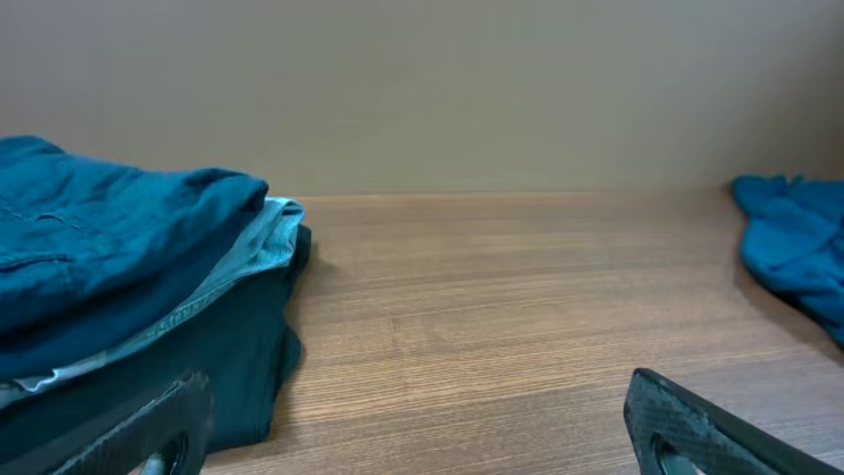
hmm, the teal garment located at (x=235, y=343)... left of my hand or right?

left

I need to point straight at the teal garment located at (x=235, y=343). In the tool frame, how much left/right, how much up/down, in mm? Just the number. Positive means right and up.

[-132, -126]

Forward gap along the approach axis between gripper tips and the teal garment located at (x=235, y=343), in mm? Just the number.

166

